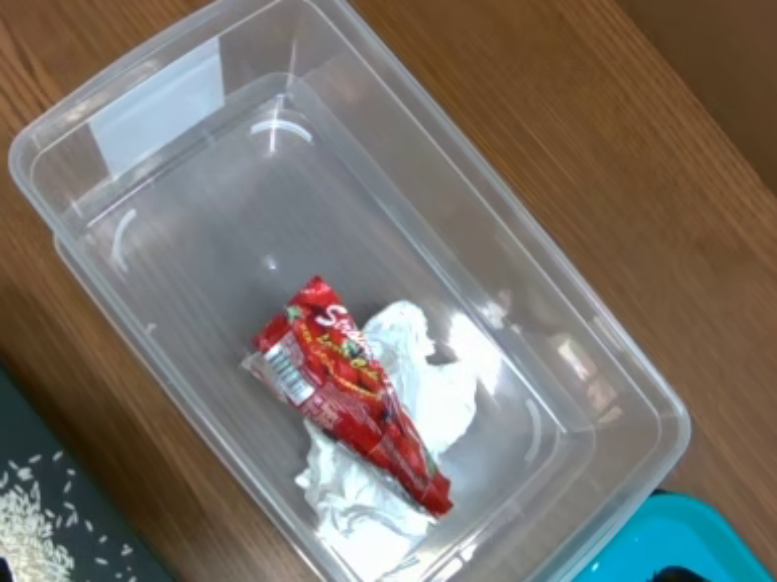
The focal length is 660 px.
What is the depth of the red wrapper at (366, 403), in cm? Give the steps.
Actual size: about 12.5 cm
Edges: (278, 315), (448, 485)
Apparent size = sqrt((448 - 278)^2 + (485 - 315)^2) = 240 px
Distance = focal length * actual size / apparent size = 660 * 12.5 / 240 = 34.4 cm
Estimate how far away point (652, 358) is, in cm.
44.3
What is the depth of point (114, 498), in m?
0.375
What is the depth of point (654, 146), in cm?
47.0
